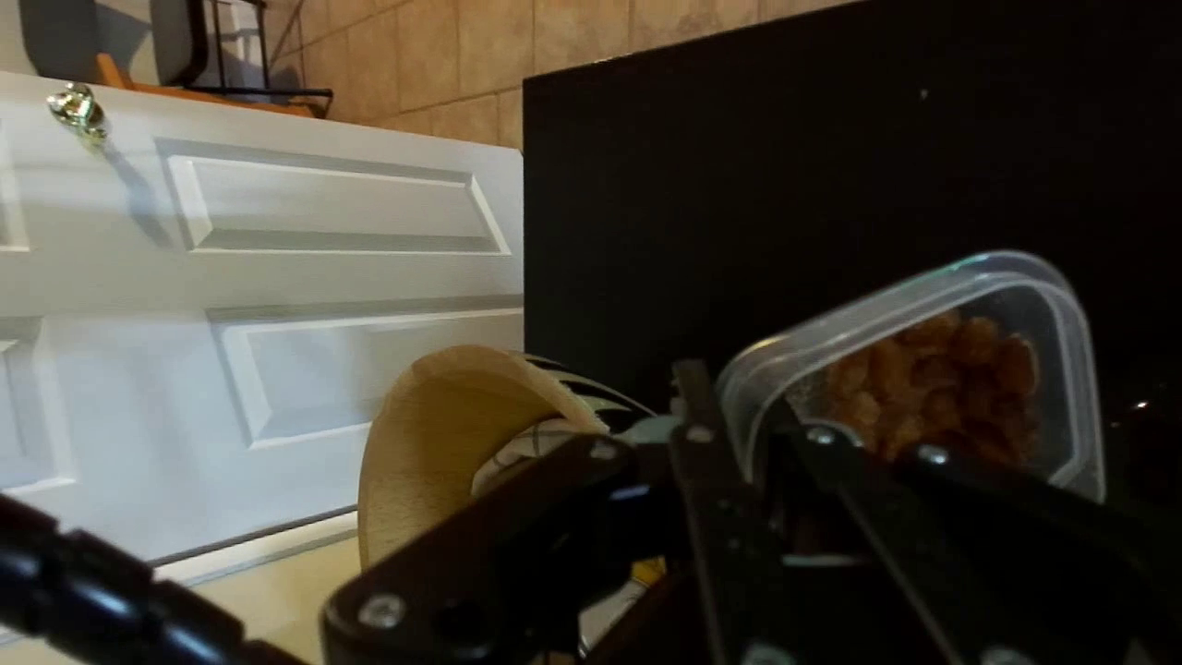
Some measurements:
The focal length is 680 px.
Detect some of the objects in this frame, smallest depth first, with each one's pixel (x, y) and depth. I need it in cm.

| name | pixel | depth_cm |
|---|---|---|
| wooden bowl | [453, 408] | 45.2 |
| white door | [207, 314] | 94.5 |

